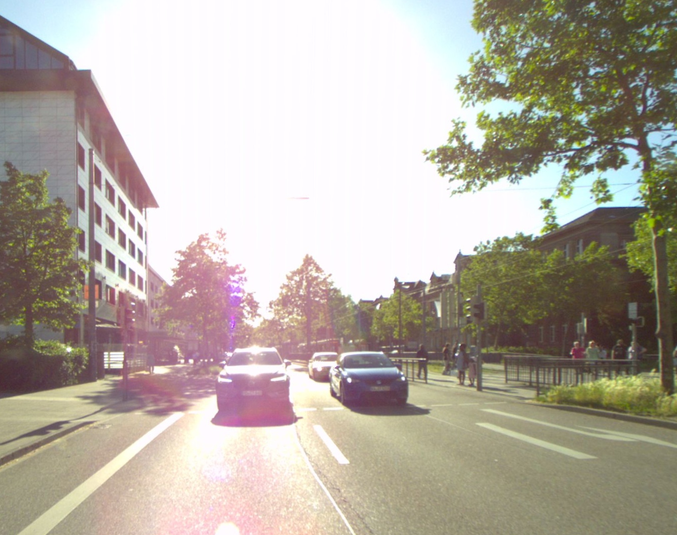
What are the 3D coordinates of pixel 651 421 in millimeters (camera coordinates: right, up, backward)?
(5654, -2970, -9737)

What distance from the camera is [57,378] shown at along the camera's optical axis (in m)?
16.8

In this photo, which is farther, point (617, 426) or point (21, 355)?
point (21, 355)

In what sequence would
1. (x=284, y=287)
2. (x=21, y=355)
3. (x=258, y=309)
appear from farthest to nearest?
(x=284, y=287), (x=258, y=309), (x=21, y=355)

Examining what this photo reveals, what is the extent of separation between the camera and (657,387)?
1165cm

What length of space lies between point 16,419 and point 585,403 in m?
13.4

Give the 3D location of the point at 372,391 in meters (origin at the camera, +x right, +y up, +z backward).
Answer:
(0.83, -3.34, -12.48)

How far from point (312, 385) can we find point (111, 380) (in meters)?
11.5

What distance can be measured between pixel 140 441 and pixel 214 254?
2965 cm

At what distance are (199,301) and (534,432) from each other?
28189 mm

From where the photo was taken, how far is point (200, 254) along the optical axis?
36.1 meters

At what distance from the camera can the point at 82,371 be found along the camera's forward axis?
20633mm

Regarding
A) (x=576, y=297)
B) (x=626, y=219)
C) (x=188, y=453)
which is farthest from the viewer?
(x=626, y=219)

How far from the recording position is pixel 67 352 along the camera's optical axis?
17983 millimetres

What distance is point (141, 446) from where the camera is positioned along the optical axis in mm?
7200

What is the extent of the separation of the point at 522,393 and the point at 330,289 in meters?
39.6

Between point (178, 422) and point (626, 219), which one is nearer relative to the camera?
point (178, 422)

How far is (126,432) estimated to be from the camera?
8.46m

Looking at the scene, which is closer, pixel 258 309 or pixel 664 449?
pixel 664 449

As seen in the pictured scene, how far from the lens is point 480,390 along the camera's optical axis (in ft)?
51.0

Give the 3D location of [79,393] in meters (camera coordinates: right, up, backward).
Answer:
(-9.90, -4.63, -15.26)

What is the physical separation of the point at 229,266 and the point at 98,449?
29.1 metres

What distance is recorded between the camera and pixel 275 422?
10.1 meters
